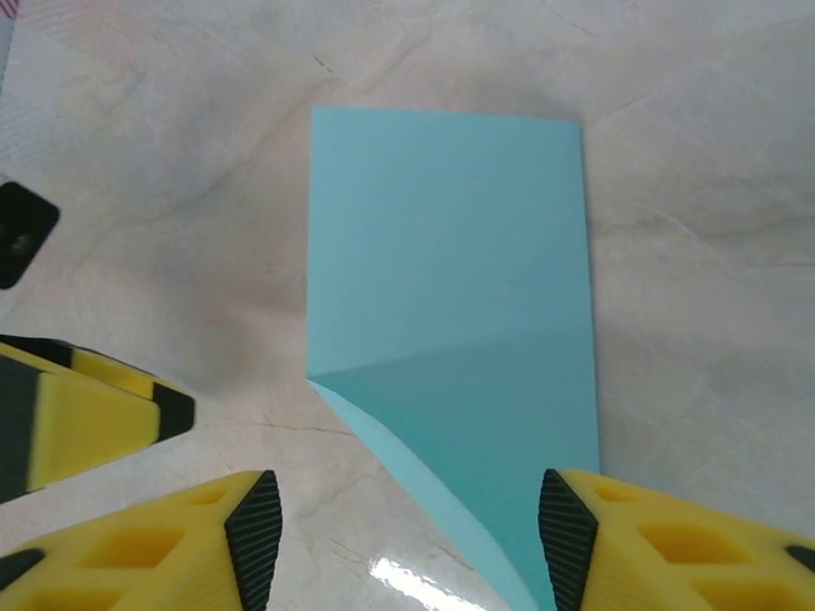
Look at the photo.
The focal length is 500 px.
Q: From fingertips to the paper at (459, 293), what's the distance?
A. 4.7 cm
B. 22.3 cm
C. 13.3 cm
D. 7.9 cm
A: D
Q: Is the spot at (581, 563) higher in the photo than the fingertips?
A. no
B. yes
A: A
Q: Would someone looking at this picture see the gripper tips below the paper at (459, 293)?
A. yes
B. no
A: A
